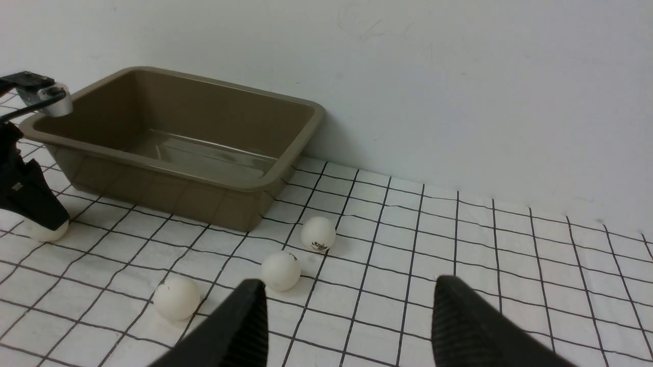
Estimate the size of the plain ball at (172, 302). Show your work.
Real size ≈ 4.1 cm
Endpoints: (162, 316), (191, 279)
Size in the image = √((191 - 162)² + (316 - 279)²) = 47 px
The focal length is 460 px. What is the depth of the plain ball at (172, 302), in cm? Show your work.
Distance = focal length × real size / size in the image = 460 × 4.1 / 47 = 40.1 cm
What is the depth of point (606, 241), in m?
0.596
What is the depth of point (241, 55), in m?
0.647
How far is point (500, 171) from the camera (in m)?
0.632
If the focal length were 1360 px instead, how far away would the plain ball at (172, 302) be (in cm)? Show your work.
Distance = focal length × real size / size in the image = 1360 × 4.1 / 47 = 118.6 cm
